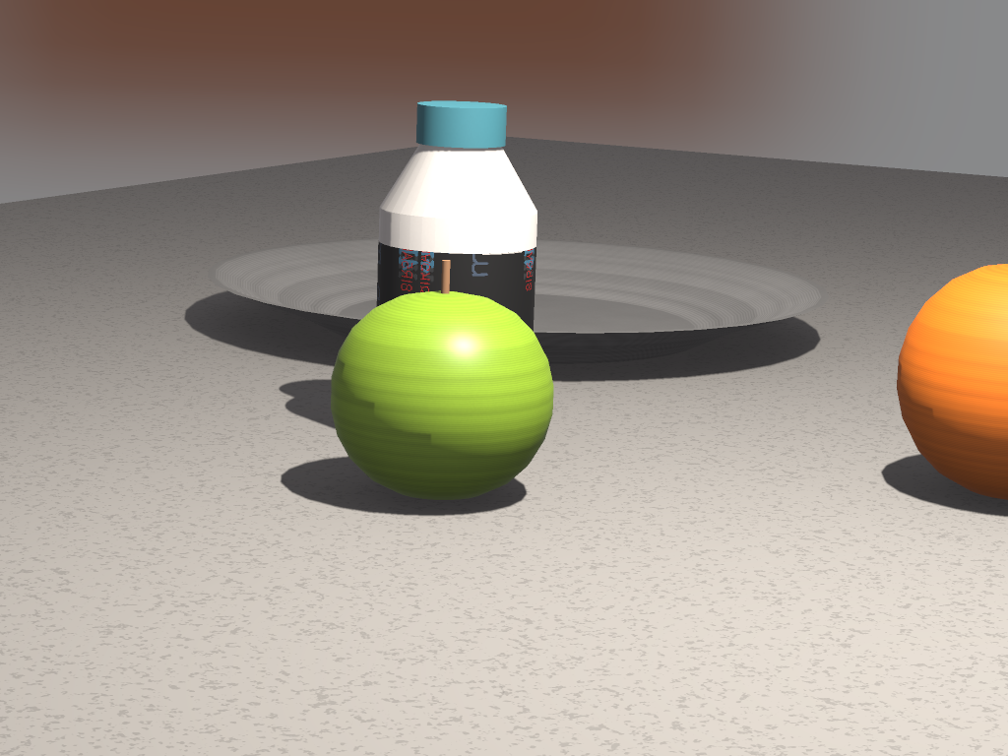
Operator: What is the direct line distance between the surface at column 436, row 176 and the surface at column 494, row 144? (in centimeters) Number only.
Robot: 2.3
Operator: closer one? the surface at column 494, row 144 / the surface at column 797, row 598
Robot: surface at column 797, row 598
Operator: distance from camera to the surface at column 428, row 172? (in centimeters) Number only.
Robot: 76.8
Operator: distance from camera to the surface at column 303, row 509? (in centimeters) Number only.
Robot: 69.9
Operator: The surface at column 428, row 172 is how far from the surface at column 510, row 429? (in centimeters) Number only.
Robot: 11.6
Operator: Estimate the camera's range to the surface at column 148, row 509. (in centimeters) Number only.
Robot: 69.2
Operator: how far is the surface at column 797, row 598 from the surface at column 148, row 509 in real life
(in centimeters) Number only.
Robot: 19.7
